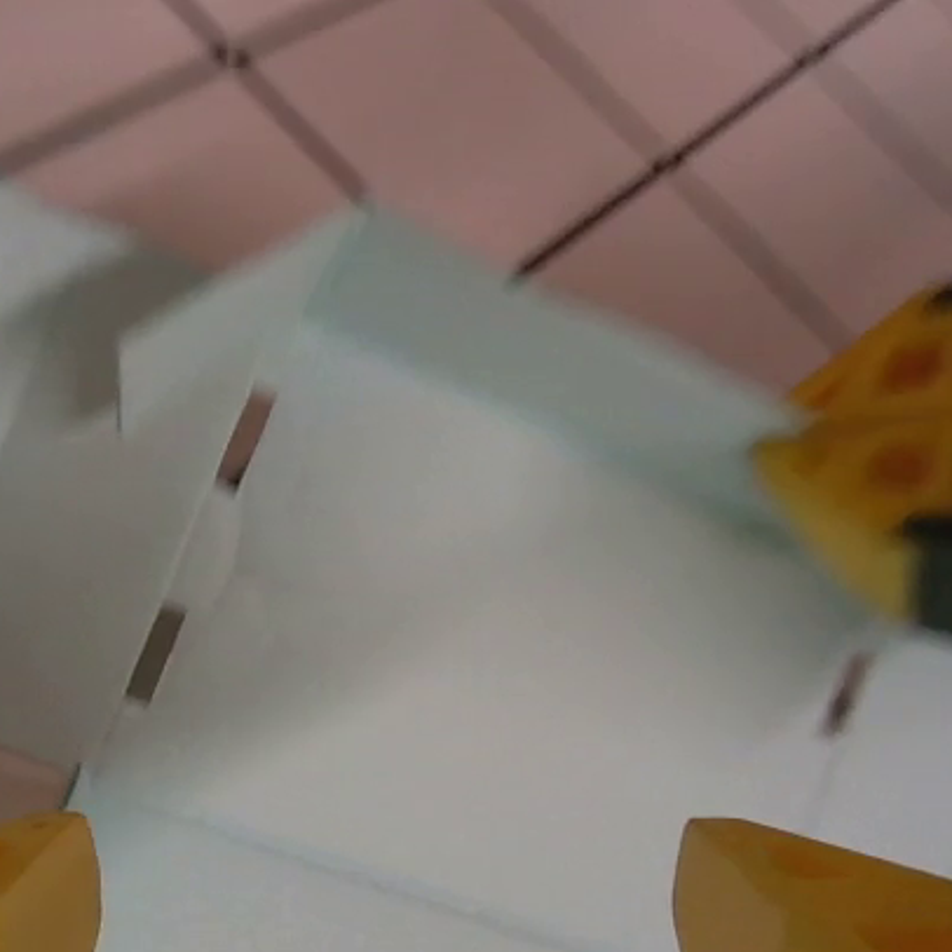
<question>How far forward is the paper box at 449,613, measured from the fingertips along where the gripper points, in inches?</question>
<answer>4.0 inches</answer>
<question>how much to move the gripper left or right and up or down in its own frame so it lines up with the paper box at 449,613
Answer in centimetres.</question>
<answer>right 1.4 centimetres and down 3.3 centimetres</answer>
